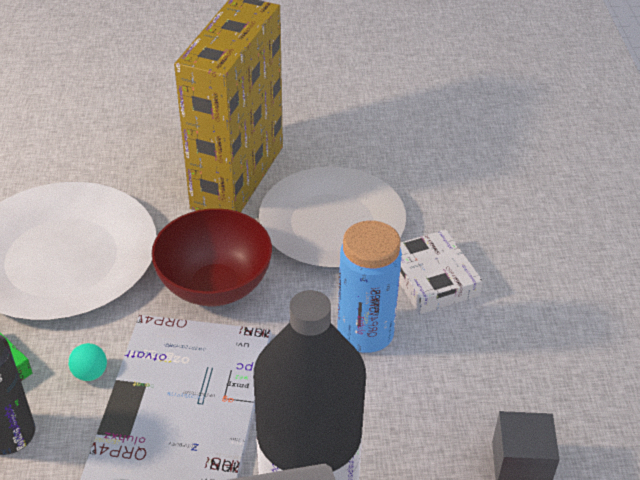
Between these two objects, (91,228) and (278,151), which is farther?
(278,151)

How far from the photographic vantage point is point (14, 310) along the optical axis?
3.587ft

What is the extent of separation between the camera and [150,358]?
3.470 feet

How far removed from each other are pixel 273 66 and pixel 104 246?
11.80 inches

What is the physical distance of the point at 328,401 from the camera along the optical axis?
0.735 meters

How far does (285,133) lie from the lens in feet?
4.437

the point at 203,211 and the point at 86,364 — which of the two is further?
the point at 203,211

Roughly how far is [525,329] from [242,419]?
0.336m

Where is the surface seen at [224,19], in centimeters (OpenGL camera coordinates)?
(-11.1, 25.7, -115.2)

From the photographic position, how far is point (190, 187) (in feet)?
3.980

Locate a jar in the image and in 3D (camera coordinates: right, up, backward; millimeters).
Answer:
(369, 285), at (50, -46, -998)

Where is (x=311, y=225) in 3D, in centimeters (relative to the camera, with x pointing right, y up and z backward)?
(-1.0, 1.8, -121.7)

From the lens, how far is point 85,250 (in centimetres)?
118.2

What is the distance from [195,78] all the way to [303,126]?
297 millimetres

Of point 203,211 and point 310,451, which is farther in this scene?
point 203,211

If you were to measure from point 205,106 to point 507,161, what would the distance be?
16.99 inches

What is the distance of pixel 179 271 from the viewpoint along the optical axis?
3.773ft

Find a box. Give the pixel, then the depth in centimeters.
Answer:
(436,272), 113.1 centimeters

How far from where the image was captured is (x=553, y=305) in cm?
113.3
